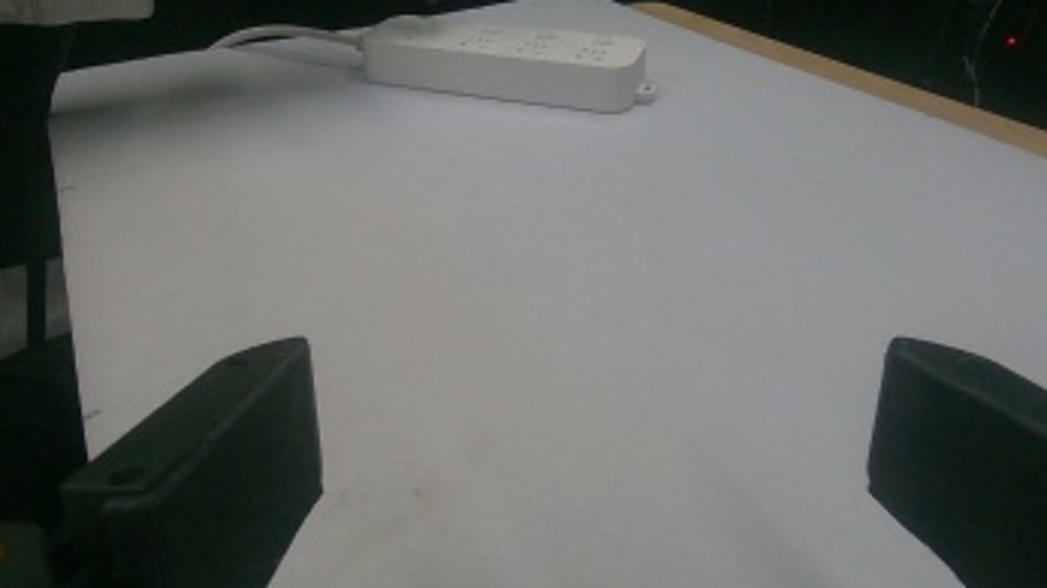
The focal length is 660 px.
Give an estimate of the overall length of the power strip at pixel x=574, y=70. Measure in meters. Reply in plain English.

The estimate for the length of the power strip at pixel x=574, y=70 is 0.196 m.

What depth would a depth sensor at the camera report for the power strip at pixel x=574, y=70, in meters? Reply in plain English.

The camera sees the power strip at pixel x=574, y=70 at a depth of 0.419 m.

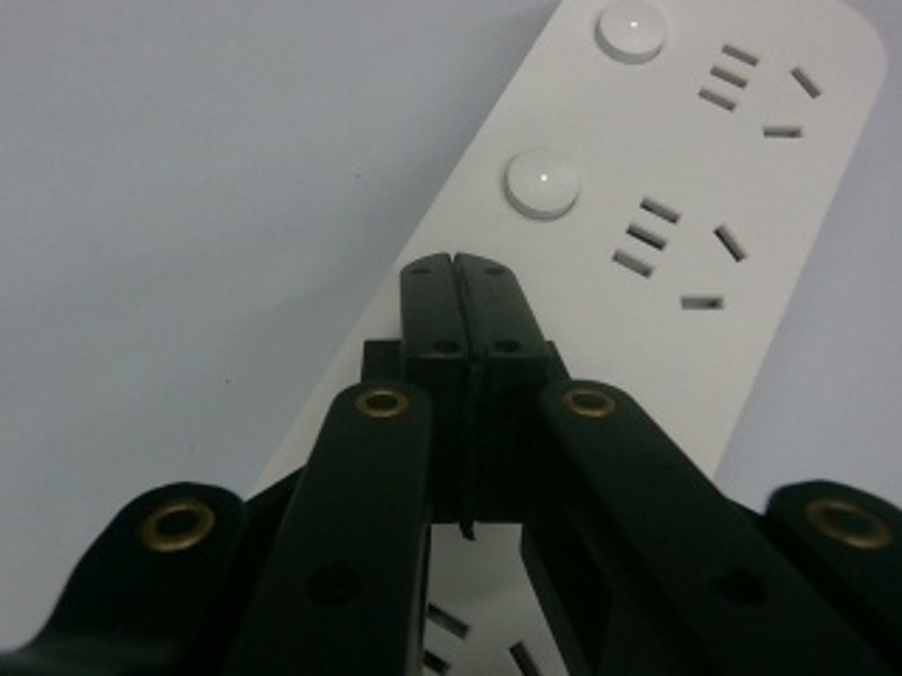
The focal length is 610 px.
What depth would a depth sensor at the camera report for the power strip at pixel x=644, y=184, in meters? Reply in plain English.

The camera sees the power strip at pixel x=644, y=184 at a depth of 0.120 m.

